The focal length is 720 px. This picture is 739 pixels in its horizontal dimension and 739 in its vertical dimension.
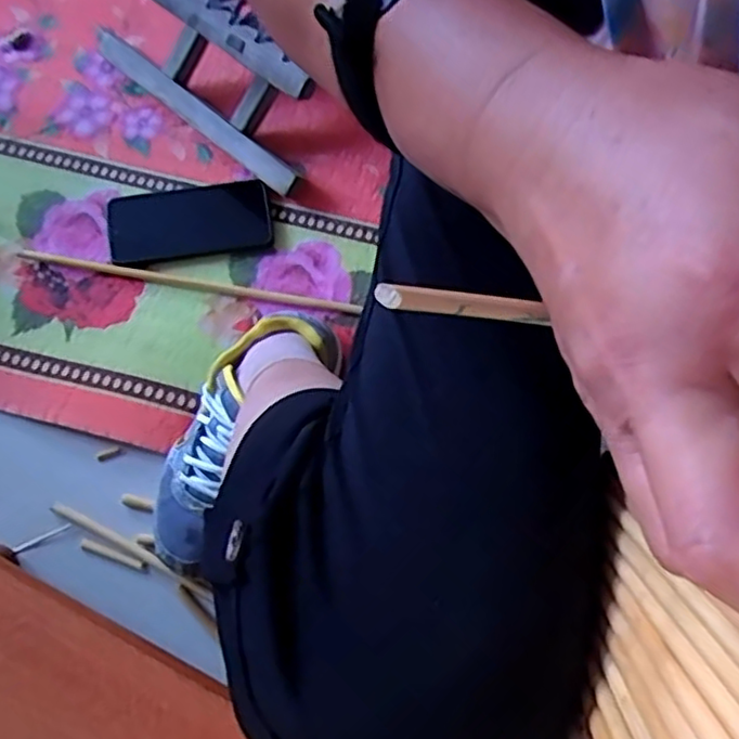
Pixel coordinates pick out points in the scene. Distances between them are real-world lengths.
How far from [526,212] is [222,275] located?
53.2cm

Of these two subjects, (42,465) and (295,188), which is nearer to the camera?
(42,465)

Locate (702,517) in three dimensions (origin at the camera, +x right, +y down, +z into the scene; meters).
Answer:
(0.063, 0.028, 0.135)

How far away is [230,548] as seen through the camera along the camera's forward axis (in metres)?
0.297

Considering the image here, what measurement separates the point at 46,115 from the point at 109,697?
0.549m

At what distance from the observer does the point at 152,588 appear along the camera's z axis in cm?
61.3

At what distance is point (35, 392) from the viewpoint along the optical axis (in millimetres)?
639

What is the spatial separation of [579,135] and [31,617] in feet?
1.240

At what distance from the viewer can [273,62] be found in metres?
0.602

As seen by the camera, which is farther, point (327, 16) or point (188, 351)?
point (188, 351)

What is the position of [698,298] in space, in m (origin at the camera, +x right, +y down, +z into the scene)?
(0.063, -0.014, 0.138)

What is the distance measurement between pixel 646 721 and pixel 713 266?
14.3 cm

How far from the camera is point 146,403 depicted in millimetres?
643

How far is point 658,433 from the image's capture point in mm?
145

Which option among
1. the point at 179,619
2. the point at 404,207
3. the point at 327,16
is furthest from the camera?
the point at 179,619

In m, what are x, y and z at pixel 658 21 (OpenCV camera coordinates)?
(0.087, -0.105, 0.216)

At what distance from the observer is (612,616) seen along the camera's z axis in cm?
25.7

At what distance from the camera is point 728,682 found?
0.182 m

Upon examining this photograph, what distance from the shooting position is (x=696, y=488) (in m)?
0.137

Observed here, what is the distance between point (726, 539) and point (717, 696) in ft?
0.254

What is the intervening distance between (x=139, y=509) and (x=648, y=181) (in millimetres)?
562

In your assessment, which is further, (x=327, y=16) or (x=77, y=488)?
(x=77, y=488)

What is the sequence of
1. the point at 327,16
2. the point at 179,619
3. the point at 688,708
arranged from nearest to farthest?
the point at 688,708
the point at 327,16
the point at 179,619
